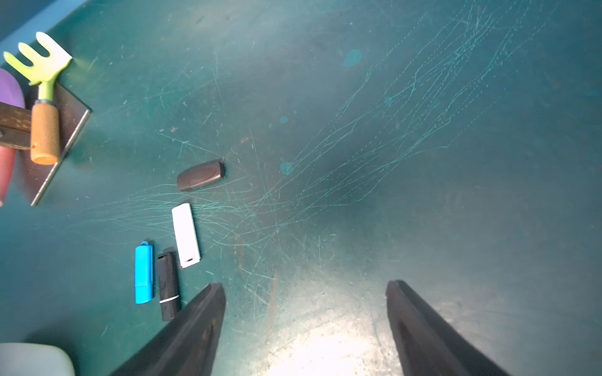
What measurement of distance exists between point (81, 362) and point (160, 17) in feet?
1.325

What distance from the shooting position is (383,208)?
0.179 m

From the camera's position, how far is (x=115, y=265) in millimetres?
237

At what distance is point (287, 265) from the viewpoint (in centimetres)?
19.0

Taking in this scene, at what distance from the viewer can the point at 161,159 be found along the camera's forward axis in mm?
249

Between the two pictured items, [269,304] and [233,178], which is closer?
[269,304]

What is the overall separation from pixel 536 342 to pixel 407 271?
0.276ft

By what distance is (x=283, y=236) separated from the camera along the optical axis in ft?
0.641

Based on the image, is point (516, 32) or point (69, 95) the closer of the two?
point (516, 32)

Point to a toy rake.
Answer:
(44, 97)

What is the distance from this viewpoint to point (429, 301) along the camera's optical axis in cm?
15.9

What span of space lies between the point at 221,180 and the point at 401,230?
0.580 feet

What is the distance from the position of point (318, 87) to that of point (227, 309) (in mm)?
218

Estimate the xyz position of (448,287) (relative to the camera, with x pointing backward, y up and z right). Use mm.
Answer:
(-157, -75, 111)

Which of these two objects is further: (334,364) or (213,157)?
(213,157)

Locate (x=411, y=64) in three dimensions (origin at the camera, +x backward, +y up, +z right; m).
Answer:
(-0.195, 0.100, 0.103)

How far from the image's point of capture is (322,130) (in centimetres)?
20.5

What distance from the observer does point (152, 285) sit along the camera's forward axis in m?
0.221
